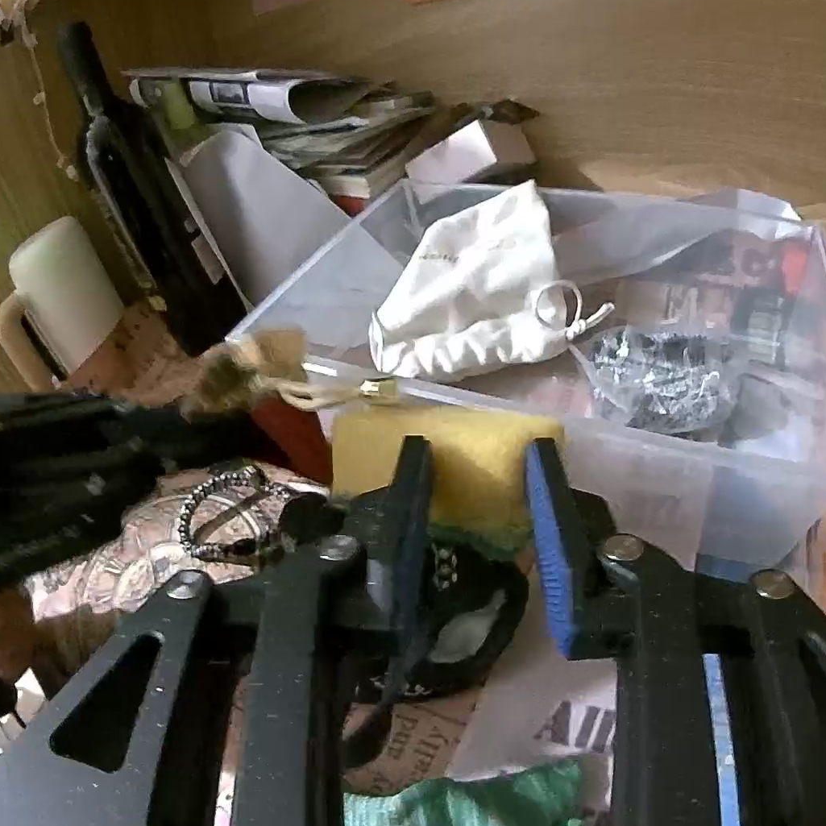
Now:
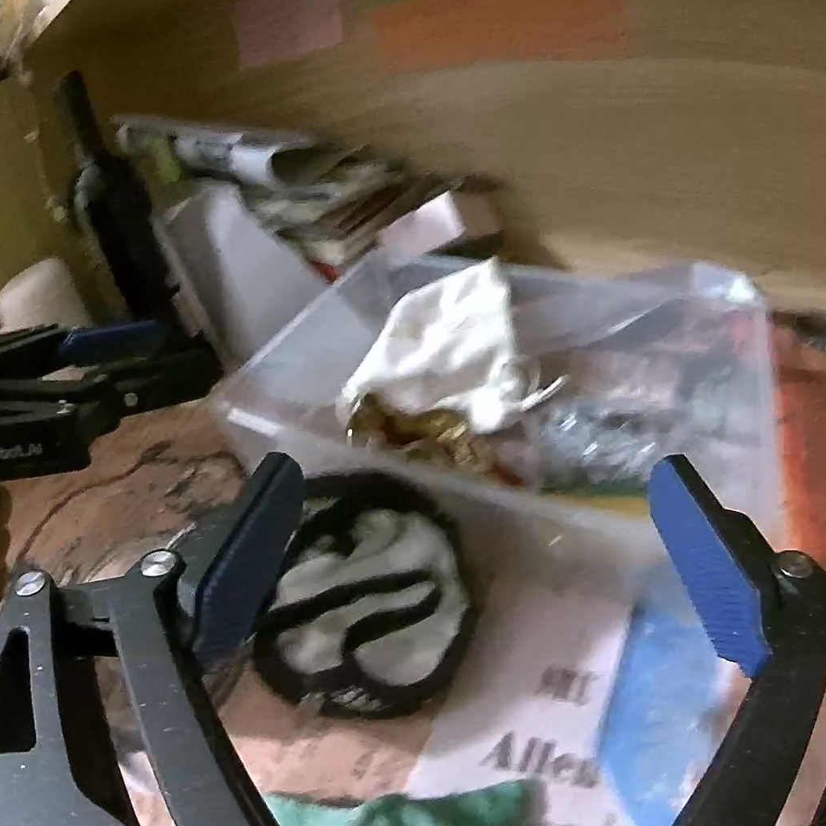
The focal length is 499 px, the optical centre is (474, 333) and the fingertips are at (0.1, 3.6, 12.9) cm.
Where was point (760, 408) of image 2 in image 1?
[818, 341]
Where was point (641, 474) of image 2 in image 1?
[703, 404]
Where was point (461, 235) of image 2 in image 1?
[494, 164]
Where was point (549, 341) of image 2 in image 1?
[591, 272]
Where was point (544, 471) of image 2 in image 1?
[598, 402]
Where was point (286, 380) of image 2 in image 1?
[313, 321]
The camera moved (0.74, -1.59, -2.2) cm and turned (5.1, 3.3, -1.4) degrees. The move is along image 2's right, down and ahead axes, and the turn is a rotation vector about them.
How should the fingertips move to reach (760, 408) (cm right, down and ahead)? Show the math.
In image 1: (818, 341)
Lens distortion: too large to triangulate
Depth ≈ 19.1 cm
Right of the camera ≈ 12.5 cm
Down from the camera ≈ 3.3 cm
From the fingertips = (right, down, depth) − fingertips = (12.5, 3.3, 19.1) − (0.1, 3.6, 12.9) = (12.4, -0.3, 6.2) cm
If I closed now, would that point be between the fingertips? no
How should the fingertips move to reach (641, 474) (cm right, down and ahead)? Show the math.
In image 1: (703, 404)
Lens distortion: too large to triangulate
Depth ≈ 22.8 cm
Right of the camera ≈ 8.1 cm
Down from the camera ≈ 6.9 cm
From the fingertips = (right, down, depth) − fingertips = (8.1, 6.9, 22.8) − (0.1, 3.6, 12.9) = (8.0, 3.3, 9.9) cm
If I closed now, would that point be between the fingertips? no
